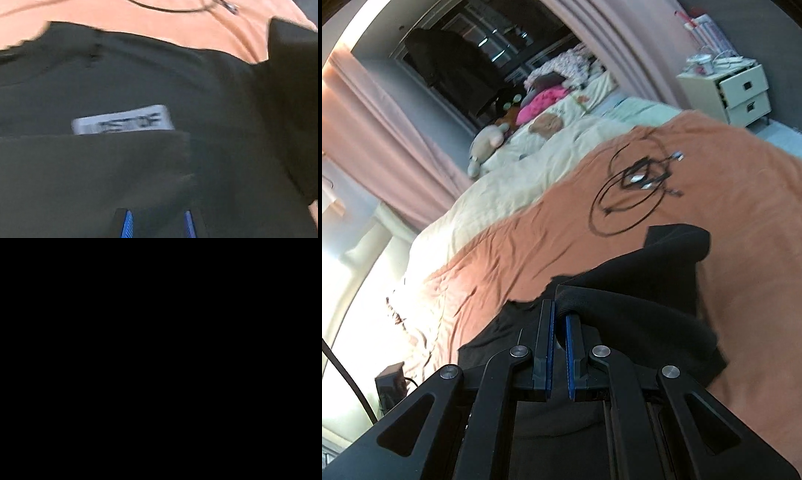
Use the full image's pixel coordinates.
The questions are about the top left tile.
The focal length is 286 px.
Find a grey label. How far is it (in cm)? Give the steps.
Pixel: (126, 120)
Endpoints: (72, 122), (170, 116)
Span in the image = √((170 - 72)² + (122 - 116)²) = 98 px
Real span ≈ 10.6 cm
Distance from the camera = focal length · real span / span in the image = 286 · 10.6 / 98 = 30.9 cm
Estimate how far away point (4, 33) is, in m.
0.32
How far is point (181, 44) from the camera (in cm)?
39.4
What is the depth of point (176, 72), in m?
0.35
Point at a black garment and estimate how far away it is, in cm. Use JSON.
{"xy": [6, 173], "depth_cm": 23.0}
